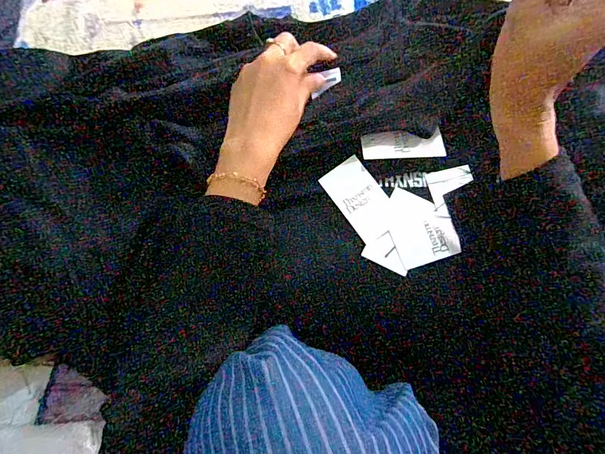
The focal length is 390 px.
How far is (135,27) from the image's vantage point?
0.473m

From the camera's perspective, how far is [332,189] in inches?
14.89

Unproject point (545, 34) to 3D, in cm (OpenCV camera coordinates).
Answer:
(16.1, -12.8, 25.5)

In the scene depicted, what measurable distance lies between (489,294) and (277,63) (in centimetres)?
28.5

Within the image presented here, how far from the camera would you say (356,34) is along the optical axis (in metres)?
0.427

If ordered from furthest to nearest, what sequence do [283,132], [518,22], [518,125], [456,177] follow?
1. [456,177]
2. [283,132]
3. [518,125]
4. [518,22]

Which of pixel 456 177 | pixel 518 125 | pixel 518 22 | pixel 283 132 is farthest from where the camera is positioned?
pixel 456 177

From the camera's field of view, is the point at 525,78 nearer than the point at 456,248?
Yes

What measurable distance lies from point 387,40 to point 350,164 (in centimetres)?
15.0

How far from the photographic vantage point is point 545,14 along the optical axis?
25.0cm

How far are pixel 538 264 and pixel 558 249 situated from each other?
2.1cm

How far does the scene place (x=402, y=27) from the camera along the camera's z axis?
0.414 metres

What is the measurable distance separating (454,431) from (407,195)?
21.7 centimetres

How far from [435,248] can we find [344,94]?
0.185 meters

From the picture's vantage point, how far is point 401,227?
14.68 inches

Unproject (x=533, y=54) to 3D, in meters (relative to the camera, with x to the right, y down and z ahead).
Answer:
(0.159, -0.118, 0.264)

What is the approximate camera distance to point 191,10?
0.482 metres

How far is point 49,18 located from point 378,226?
476 mm

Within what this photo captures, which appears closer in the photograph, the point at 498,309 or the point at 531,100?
the point at 531,100

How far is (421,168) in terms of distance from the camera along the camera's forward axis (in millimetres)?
389

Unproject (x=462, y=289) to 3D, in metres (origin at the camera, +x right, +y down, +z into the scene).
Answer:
(0.150, 0.058, 0.362)

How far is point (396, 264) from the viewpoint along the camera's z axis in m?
0.363

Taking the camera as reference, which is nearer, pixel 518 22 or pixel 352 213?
pixel 518 22
